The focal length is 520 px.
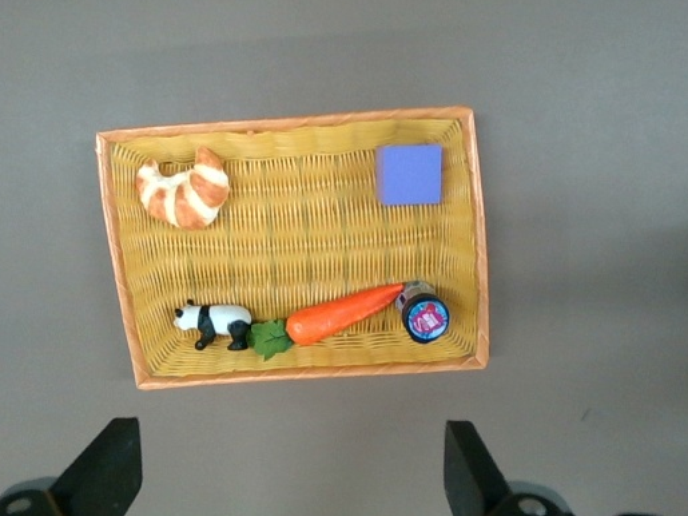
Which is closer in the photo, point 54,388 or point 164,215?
point 164,215

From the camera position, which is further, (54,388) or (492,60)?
(54,388)

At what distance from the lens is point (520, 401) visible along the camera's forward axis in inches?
25.66

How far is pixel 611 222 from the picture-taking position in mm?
620

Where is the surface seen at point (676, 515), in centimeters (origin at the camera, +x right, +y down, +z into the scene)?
(43.0, 33.3, 68.4)

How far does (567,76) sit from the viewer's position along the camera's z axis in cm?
59.2

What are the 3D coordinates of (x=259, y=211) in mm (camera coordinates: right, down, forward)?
(-98, -54, 599)

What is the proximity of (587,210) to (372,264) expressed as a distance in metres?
0.261

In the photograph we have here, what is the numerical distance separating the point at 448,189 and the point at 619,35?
26.0 cm

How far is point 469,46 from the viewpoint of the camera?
58.3 cm

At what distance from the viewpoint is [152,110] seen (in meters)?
0.581

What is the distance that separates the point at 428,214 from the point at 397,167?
9.1cm

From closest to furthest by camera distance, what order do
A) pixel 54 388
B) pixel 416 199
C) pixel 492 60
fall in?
pixel 416 199
pixel 492 60
pixel 54 388

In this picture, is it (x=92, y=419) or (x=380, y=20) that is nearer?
(x=380, y=20)

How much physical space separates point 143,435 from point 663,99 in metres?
0.739

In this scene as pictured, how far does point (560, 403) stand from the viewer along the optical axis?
65.4cm

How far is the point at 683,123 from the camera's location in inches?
23.82

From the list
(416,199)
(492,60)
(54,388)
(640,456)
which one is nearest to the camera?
(416,199)

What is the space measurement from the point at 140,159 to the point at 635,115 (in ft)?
1.849

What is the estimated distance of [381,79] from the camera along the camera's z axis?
0.585 metres

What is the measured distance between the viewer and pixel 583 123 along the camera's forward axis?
60.1 centimetres

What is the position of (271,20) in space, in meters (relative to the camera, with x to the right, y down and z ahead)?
(-0.081, -0.265, 0.571)

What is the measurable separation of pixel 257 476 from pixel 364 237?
335 mm
